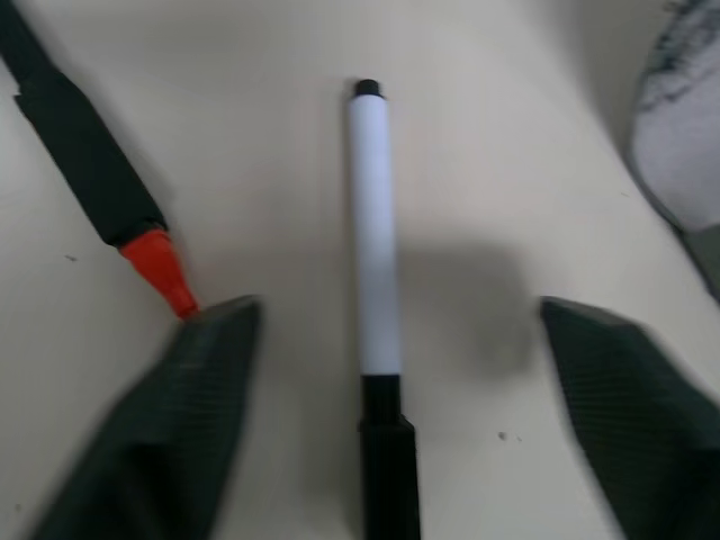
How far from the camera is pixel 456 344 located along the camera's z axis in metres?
0.102

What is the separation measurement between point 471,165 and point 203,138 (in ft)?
0.217

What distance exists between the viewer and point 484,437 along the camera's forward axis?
0.097m

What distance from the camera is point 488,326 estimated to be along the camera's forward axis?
0.338ft

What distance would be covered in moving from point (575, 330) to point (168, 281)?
0.275 ft

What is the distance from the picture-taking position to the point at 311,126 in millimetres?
109

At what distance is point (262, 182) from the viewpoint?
10.6cm

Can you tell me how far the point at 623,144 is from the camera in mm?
118

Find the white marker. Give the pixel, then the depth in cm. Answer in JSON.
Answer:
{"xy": [372, 224], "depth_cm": 10.1}

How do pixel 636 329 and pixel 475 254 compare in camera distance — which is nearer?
pixel 636 329

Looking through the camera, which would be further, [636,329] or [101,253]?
[101,253]

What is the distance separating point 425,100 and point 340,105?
0.022 meters

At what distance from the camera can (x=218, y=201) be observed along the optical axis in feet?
0.341

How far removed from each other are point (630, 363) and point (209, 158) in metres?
0.096

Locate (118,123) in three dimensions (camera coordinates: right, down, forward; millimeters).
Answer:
(-58, -36, 105)

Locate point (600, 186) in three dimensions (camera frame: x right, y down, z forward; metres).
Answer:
(0.063, -0.023, 0.115)

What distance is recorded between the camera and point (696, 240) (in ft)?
0.352
